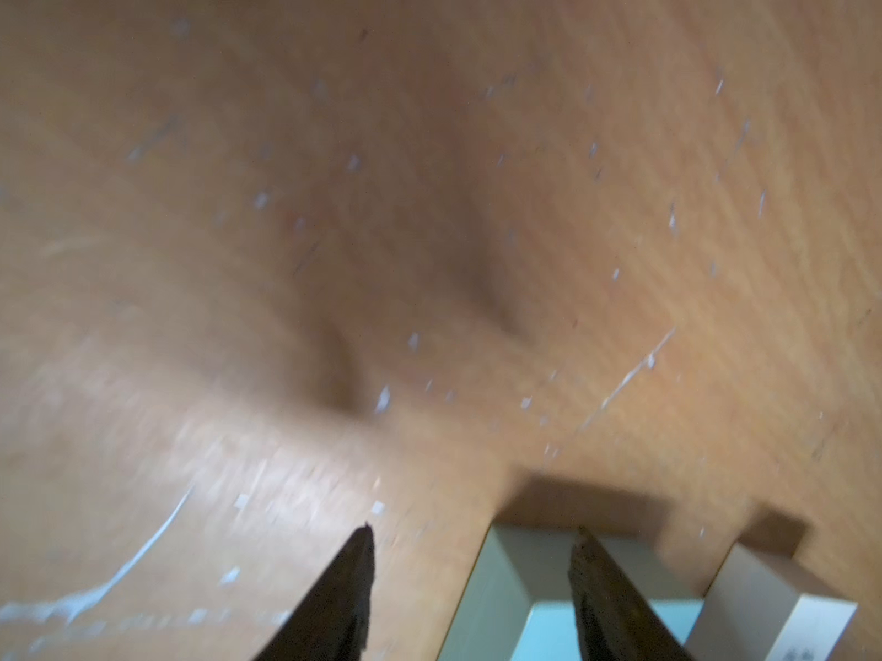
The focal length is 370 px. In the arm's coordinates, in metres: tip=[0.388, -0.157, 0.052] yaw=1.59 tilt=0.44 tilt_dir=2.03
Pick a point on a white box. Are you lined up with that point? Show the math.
White box: pixel (773, 613)
Spot straight below the gripper: (412, 451)
Offset right in the image ≈ 0.186 m
Offset up in the image ≈ -0.119 m
Image right, in the arm's axes = (cos(yaw), sin(yaw)) = (cos(1.59), sin(1.59)) = (-0.019, 1.000)
Image up, in the arm's axes = (-sin(yaw), cos(yaw)) = (-1.000, -0.019)
Move = offset right × image right + offset up × image up = 0.186 × (-0.019, 1.000) + (-0.119) × (-1.000, -0.019) = (0.115, 0.188) m
Target = tip + move = (0.388, -0.157) + (0.115, 0.188) = (0.503, 0.031) m
Distance to move = √(0.115² + 0.188²) = 0.220 m
Lined up (within 0.02 m)? 0.220 ≥ 0.02, so no
